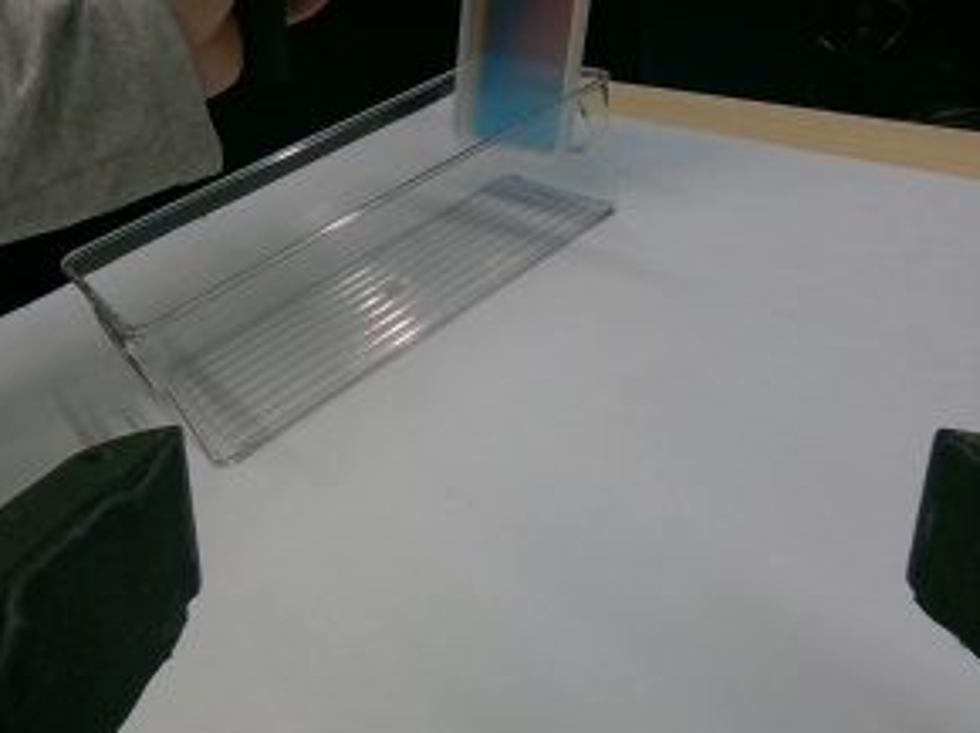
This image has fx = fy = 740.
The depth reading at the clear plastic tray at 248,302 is forty centimetres.
